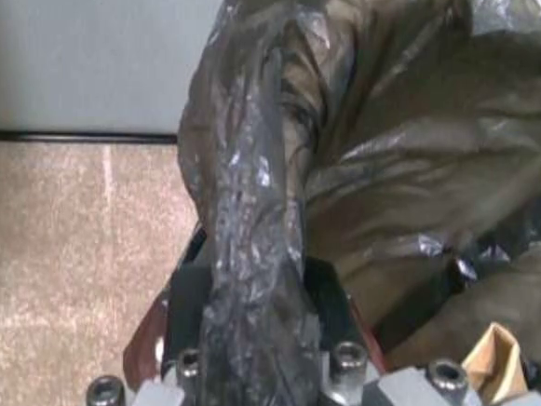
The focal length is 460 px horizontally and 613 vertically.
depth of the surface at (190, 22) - 67.8 cm
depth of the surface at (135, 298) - 59.2 cm
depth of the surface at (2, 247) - 58.2 cm
